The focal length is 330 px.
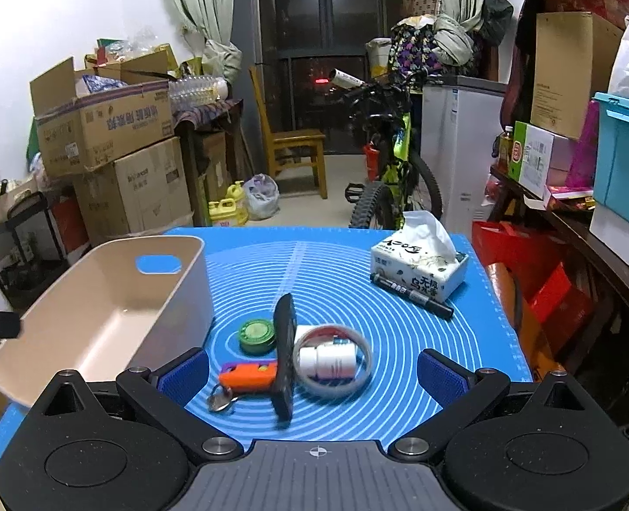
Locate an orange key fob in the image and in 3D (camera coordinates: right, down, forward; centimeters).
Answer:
(247,374), at (-7.3, 12.8, 33.2)

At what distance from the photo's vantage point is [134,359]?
22.9cm

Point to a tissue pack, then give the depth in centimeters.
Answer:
[420, 262], 45.7 centimeters

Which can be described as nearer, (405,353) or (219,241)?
(405,353)

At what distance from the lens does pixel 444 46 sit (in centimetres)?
147.9

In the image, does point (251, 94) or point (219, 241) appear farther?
point (251, 94)

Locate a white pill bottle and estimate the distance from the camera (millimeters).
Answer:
[326,359], 335 millimeters

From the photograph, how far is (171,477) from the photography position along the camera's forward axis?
0.043 meters

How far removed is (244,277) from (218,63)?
5.264 ft

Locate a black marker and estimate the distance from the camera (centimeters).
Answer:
(412, 295), 45.8 centimeters

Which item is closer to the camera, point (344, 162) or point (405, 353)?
point (405, 353)

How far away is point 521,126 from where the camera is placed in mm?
887

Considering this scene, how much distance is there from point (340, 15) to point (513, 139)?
2.412m

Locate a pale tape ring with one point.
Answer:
(366, 363)

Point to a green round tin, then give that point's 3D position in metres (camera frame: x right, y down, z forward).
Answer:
(255, 335), at (-0.073, 0.098, 0.392)

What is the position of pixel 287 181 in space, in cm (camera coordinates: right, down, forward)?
(-21.7, -58.5, 255.7)

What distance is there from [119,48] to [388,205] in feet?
5.451

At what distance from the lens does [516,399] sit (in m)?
0.075

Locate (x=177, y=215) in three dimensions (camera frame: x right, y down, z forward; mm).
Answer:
(-550, -166, 1229)

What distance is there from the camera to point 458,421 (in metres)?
0.062

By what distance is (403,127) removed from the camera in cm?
87.3

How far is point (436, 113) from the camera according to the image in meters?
1.503

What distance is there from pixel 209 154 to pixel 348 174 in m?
1.394
